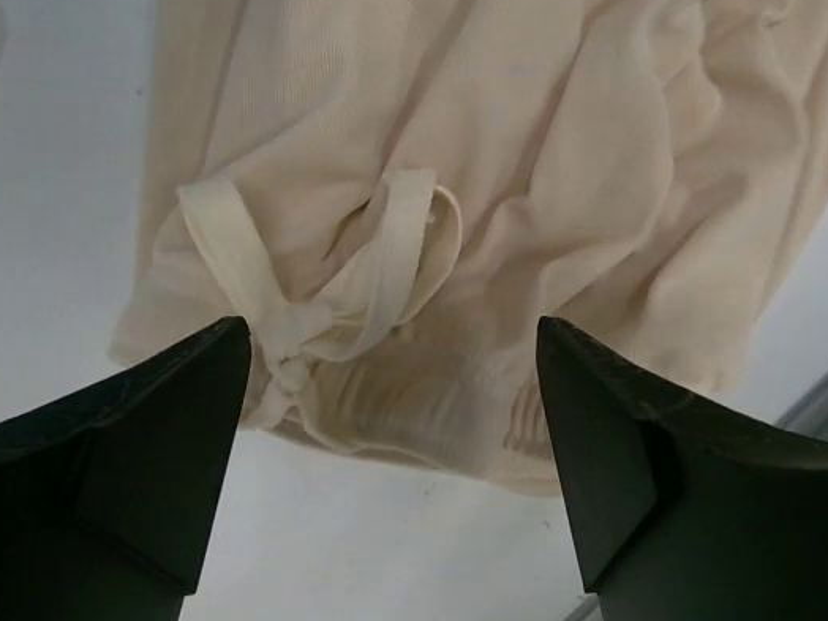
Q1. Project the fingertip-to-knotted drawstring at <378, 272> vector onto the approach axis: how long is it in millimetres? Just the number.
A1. 22

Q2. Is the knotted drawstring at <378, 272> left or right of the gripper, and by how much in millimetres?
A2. 3 to the left

